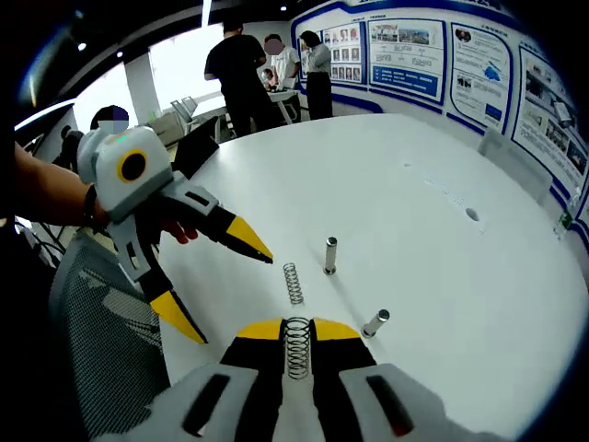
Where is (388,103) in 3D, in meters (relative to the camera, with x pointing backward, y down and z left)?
(-2.023, -1.674, -1.222)

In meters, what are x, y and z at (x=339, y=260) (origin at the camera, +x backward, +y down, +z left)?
(-0.256, 0.044, -0.055)

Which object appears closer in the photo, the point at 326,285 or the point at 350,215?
the point at 326,285

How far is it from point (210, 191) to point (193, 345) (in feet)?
1.088

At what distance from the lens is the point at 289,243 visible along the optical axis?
11.15 inches

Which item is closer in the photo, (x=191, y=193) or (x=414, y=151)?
(x=191, y=193)

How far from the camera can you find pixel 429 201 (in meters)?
0.328

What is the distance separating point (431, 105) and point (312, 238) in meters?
2.332

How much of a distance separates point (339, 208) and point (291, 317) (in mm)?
199

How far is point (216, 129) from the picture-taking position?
1.713 m

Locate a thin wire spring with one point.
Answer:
(296, 350)

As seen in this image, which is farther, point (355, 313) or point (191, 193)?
point (355, 313)

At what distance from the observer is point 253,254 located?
0.533 feet

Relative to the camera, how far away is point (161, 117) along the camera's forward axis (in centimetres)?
280.7

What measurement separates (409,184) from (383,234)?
0.176 m

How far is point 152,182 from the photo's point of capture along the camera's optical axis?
13.5cm

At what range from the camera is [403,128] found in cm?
66.8

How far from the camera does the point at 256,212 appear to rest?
0.338m
